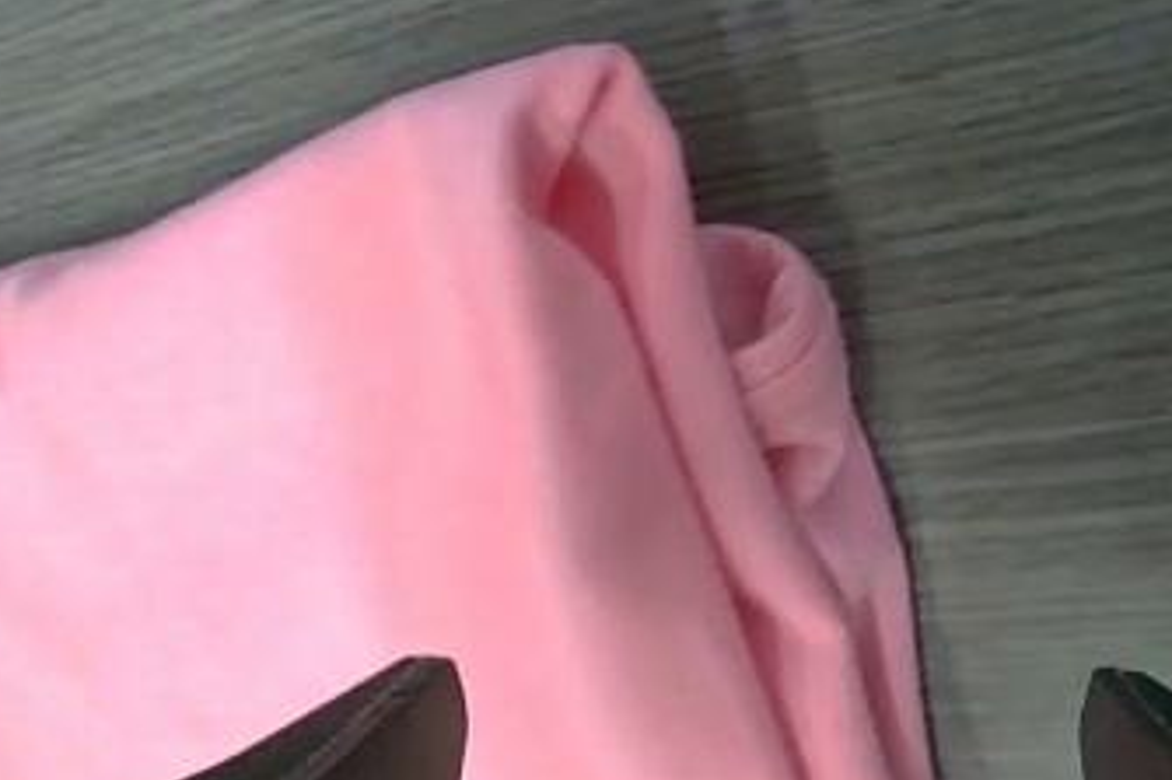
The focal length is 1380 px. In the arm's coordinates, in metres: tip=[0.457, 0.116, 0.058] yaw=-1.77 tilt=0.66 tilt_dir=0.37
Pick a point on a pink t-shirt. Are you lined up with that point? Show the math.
Pink t-shirt: at (26, 540)
Spot straight below the gripper: (836, 621)
Gap right in the picture ~ -0.135 m
Gap up in the picture ~ -0.006 m (measured in the arm's xy plane; from this camera angle, the point appears above the landing spot)
Picture right, in the arm's axes = (cos(yaw), sin(yaw)) = (cos(-1.77), sin(-1.77)) = (-0.198, -0.980)
Picture up, in the arm's axes = (-sin(yaw), cos(yaw)) = (0.980, -0.198)
Move = gap right * picture right + gap up * picture up = -0.135 * (-0.198, -0.980) + (-0.006) * (0.980, -0.198) = (0.021, 0.133) m
Goal = tip + move = (0.457, 0.116) + (0.021, 0.133) = (0.478, 0.249) m
Length of the move = sqrt(0.021**2 + 0.133**2) = 0.135 m
Lined up (within 0.02 m)? 0.135 >= 0.02, so no
